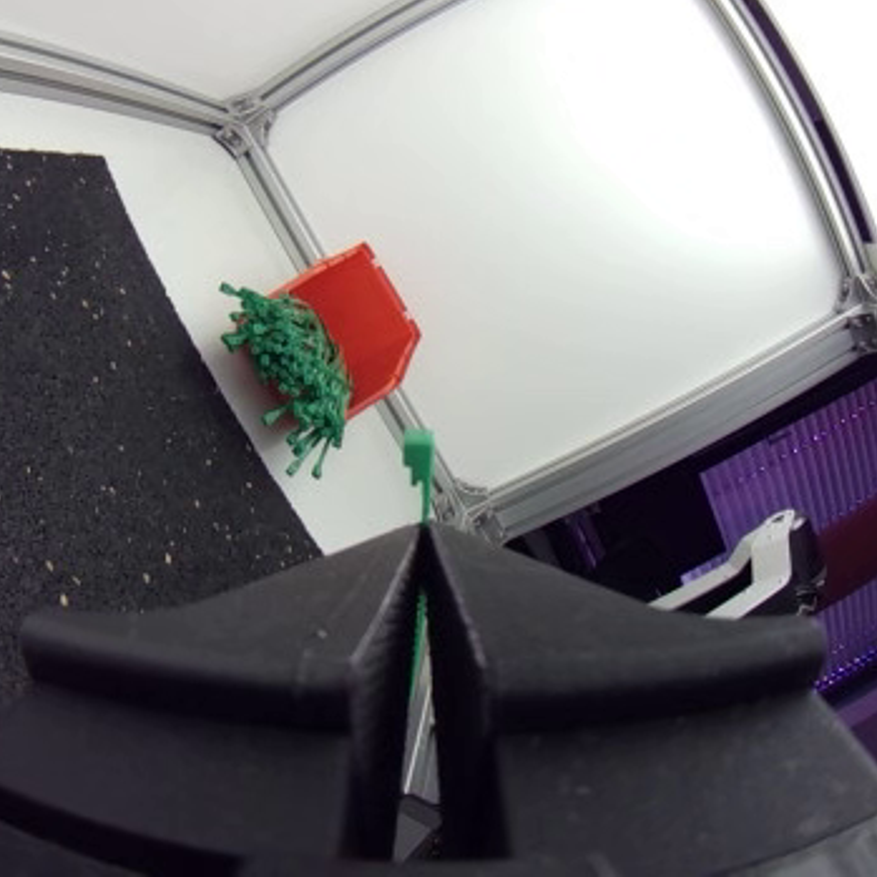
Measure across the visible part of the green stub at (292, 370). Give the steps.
Real size ≈ 14.4 cm
Opposite edges: (254, 291), (329, 445)
Apparent size = √((329 - 254)² + (445 - 291)²) = 171 px
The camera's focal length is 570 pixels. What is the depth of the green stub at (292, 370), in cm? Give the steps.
Depth = focal length × real size / apparent size = 570 × 14.4 / 171 = 48.0 cm
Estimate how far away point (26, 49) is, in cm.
34.4
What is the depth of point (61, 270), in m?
0.348
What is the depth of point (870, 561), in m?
1.827
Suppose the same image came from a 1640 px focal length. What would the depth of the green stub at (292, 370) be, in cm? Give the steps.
Depth = focal length × real size / apparent size = 1640 × 14.4 / 171 = 138.1 cm
